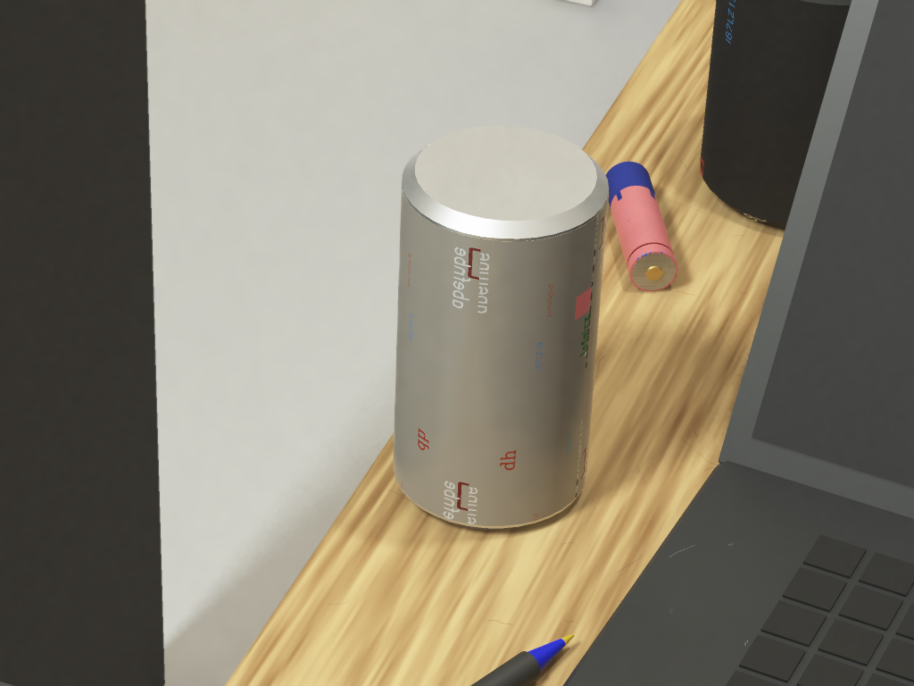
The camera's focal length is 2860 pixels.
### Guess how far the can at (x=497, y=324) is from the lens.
902mm

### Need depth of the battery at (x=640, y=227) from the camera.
1080mm

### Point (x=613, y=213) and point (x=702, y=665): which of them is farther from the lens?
point (x=613, y=213)

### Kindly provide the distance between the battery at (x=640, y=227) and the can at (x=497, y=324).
190mm

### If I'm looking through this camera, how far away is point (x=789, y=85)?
1073mm

